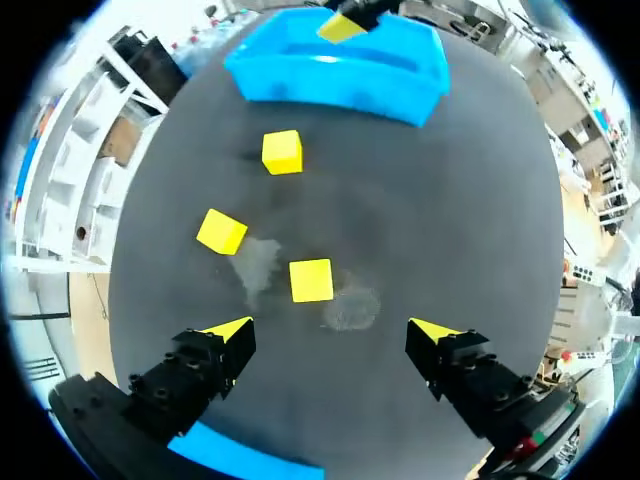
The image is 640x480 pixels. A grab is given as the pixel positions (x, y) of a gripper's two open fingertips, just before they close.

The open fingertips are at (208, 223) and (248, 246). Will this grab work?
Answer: Yes

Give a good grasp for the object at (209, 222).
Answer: [[211, 207], [247, 262]]

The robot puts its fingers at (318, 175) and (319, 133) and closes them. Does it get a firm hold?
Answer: No

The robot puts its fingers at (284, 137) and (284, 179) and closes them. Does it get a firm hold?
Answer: Yes

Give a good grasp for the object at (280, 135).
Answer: [[259, 160], [313, 154]]

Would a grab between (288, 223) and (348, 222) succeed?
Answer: No

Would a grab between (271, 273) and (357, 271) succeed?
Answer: Yes

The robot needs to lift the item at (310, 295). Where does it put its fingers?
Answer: [[284, 280], [345, 277]]

